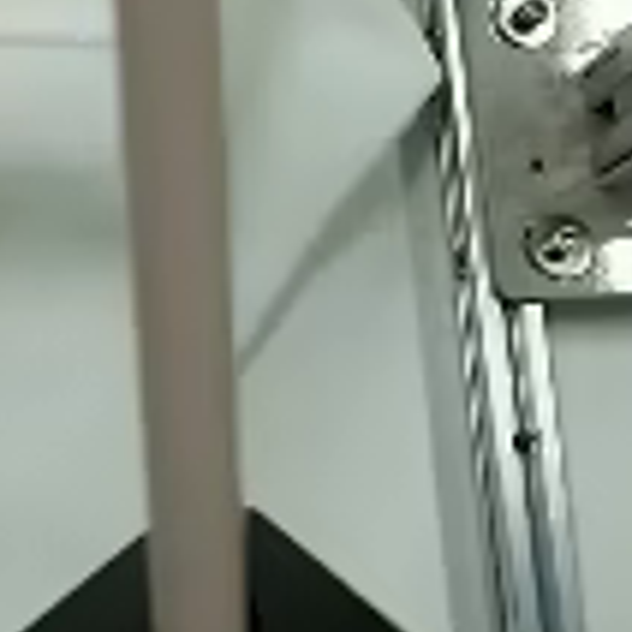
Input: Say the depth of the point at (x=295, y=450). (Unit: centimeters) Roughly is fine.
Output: The depth is 39 centimeters.
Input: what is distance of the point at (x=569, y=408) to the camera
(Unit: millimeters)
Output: Approximately 412 millimeters.
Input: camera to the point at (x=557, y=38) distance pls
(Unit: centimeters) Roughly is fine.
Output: Roughly 42 centimeters from the viewpoint.
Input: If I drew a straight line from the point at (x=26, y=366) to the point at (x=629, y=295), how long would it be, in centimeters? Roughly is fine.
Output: They're about 17 centimeters apart.
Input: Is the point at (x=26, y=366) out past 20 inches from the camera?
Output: No
